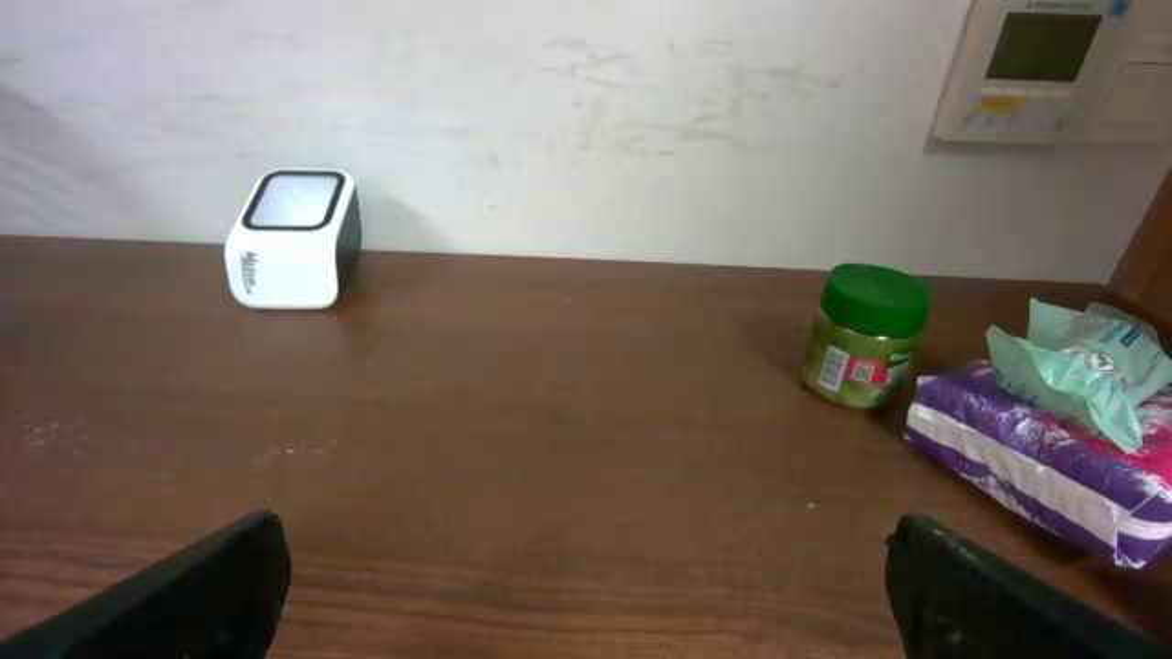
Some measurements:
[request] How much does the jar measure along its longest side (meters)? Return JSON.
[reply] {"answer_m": 0.099}
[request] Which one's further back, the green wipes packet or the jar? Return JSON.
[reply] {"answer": "jar"}
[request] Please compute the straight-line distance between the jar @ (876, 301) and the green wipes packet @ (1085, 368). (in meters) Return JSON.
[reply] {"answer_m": 0.110}
